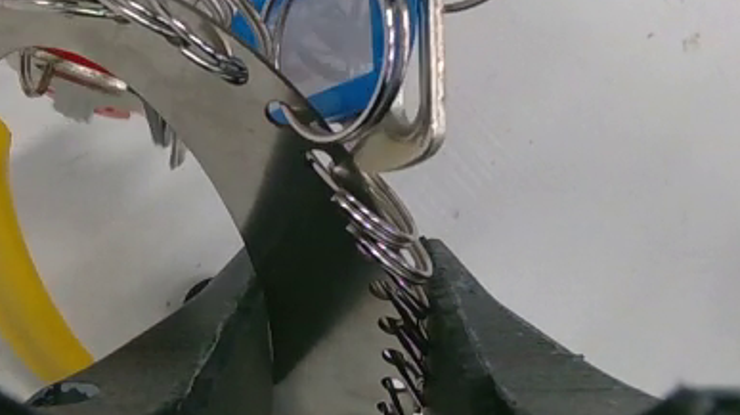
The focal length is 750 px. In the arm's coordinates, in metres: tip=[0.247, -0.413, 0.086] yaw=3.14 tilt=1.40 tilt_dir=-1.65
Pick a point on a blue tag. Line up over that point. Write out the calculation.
Blue tag: pixel (335, 20)
Spot straight below the gripper: (355, 253)
Offset right in the image ≈ -0.027 m
Offset up in the image ≈ 0.008 m
Image right, in the arm's axes = (cos(yaw), sin(yaw)) = (cos(3.14), sin(3.14)) = (-1.000, 0.002)
Image up, in the arm's axes = (-sin(yaw), cos(yaw)) = (-0.002, -1.000)
Move = offset right × image right + offset up × image up = -0.027 × (-1.000, 0.002) + 0.008 × (-0.002, -1.000) = (0.027, -0.008) m
Target = tip + move = (0.247, -0.413) + (0.027, -0.008) = (0.274, -0.421) m
Distance to move = √(0.027² + (-0.008)²) = 0.028 m
Lined up to begin with (within 0.02 m)? 0.028 ≥ 0.02, so no
